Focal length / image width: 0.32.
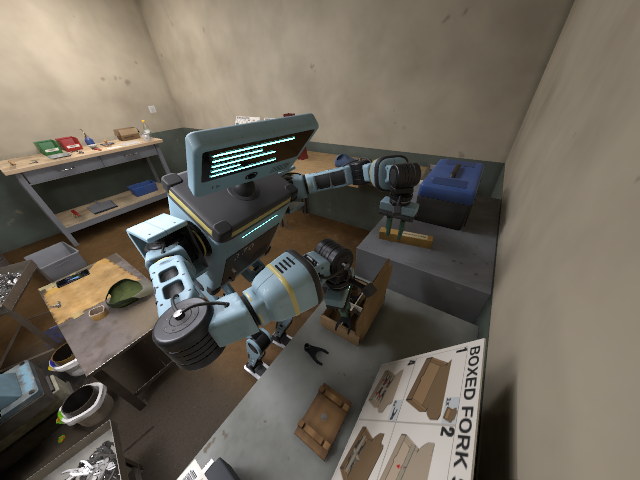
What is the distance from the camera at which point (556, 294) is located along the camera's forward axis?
0.333m

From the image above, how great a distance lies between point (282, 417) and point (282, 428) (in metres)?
0.020

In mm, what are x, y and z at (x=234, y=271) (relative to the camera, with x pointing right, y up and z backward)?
(-321, -118, -848)

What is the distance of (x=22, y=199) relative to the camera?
256.2cm

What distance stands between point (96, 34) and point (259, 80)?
2.102 meters

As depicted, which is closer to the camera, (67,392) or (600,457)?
(600,457)

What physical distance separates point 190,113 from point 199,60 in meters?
0.839

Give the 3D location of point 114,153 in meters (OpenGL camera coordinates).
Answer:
(-2.401, 1.010, -2.642)

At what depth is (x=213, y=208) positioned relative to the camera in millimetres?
636

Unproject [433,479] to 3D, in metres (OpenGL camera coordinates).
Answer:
(0.142, -0.299, -0.282)

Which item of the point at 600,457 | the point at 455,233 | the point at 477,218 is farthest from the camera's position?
the point at 477,218

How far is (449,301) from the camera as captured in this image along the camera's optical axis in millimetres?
778

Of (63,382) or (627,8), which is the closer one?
(627,8)

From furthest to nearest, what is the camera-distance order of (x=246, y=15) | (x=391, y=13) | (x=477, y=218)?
(x=246, y=15) > (x=391, y=13) > (x=477, y=218)

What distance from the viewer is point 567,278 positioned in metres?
0.320

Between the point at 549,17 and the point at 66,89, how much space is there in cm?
438.3

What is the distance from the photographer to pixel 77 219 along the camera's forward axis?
8.616ft

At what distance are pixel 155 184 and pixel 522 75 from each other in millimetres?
4006

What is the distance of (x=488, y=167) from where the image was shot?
5.514 feet

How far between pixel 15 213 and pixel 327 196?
11.592ft

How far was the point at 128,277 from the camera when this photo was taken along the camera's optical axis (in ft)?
4.840

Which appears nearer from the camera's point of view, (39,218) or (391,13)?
(391,13)

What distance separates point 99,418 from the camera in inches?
47.60
